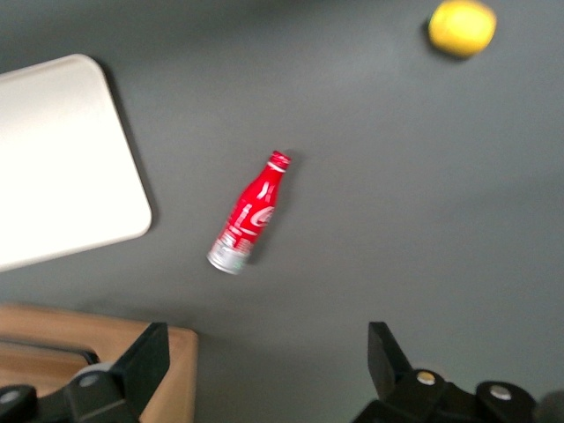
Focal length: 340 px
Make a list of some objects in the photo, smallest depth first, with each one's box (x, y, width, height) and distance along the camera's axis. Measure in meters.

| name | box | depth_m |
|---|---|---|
| yellow lemon | [428, 0, 68, 57] | 0.410 |
| brown wooden box | [0, 305, 197, 118] | 0.444 |
| red bottle | [207, 152, 84, 122] | 0.457 |
| white tray | [0, 55, 152, 216] | 0.499 |

